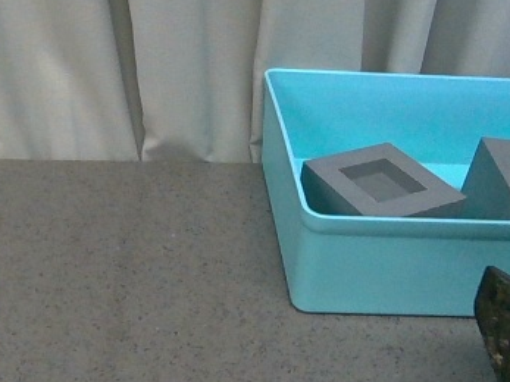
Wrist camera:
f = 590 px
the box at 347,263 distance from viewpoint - 41 cm.
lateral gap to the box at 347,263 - 12 cm to the right.
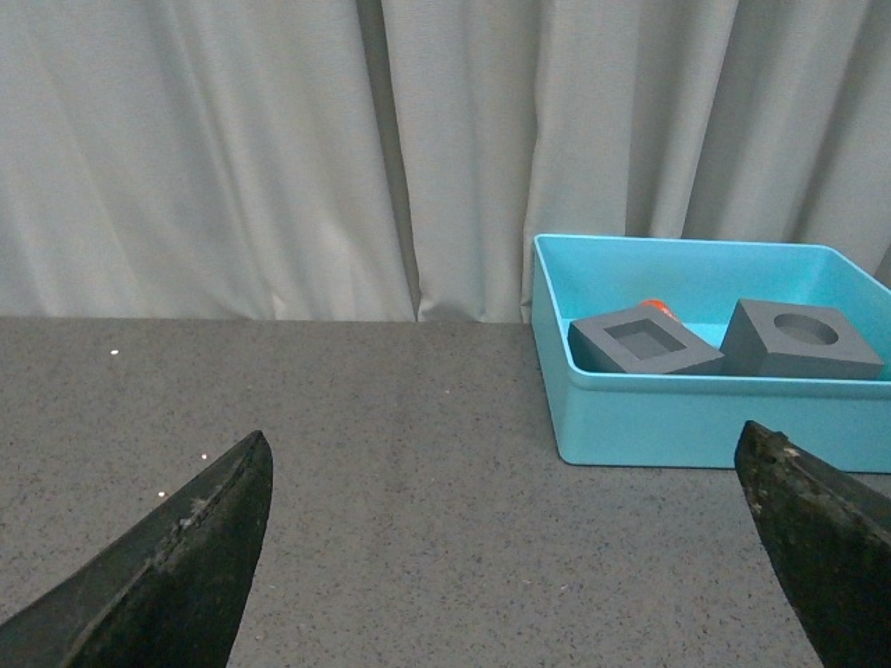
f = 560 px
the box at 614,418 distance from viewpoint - 41 cm.
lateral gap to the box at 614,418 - 12 cm to the right.
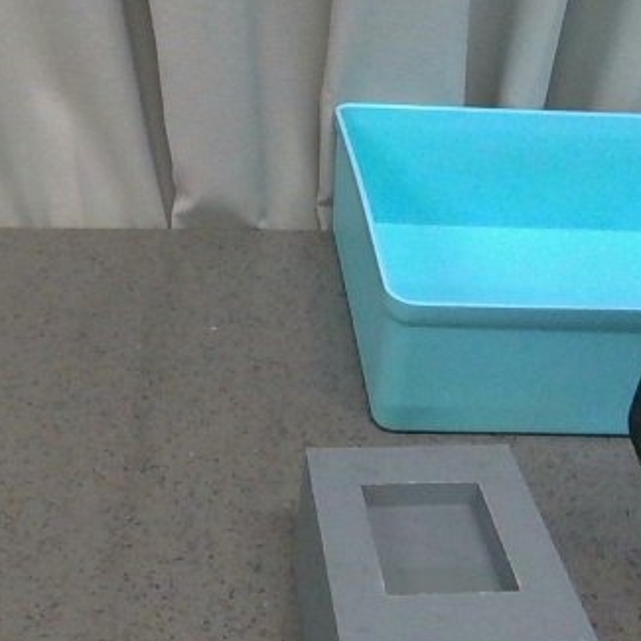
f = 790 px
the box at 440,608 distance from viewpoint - 28 cm.
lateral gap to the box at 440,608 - 7 cm to the right.
